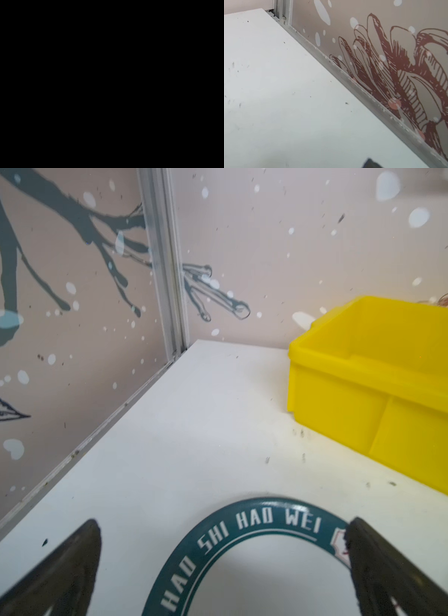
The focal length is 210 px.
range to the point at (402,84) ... 354 mm
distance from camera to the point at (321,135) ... 268 mm
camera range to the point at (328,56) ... 463 mm
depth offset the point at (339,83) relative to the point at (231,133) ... 110 mm
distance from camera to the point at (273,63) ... 342 mm
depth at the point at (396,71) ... 352 mm
